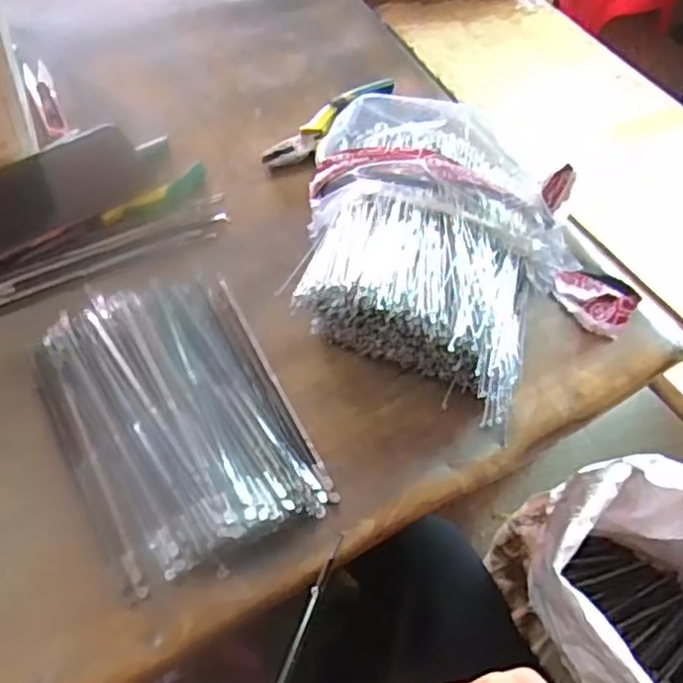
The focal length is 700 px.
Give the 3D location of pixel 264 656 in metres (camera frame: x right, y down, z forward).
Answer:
(-0.096, 0.394, 0.881)

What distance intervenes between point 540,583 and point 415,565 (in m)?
0.104

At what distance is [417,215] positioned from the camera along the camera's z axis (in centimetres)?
50.0

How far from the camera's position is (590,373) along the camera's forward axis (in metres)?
0.530

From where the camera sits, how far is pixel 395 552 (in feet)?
1.951

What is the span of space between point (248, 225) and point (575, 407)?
289 millimetres

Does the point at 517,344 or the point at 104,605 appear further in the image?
the point at 517,344

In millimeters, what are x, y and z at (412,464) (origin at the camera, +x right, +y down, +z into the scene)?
(48, 83, 477)

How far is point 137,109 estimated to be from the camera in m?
0.608

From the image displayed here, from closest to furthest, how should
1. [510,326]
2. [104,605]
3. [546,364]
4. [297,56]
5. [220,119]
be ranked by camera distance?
[104,605] → [510,326] → [546,364] → [220,119] → [297,56]

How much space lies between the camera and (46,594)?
1.351 feet

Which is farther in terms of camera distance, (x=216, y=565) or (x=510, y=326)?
(x=510, y=326)

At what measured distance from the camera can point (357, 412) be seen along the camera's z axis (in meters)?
0.494

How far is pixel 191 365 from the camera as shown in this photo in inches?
18.26

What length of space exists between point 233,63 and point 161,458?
15.84 inches

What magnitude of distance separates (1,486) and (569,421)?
386 millimetres

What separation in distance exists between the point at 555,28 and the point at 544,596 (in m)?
0.965

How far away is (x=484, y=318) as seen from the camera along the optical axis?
1.538ft

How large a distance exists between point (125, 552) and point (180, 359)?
0.409 ft

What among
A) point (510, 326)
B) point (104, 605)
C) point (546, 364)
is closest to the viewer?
point (104, 605)

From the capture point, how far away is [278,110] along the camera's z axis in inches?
25.38

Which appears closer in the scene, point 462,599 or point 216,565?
point 216,565

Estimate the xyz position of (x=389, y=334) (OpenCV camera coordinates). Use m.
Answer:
(0.033, -0.005, 0.482)
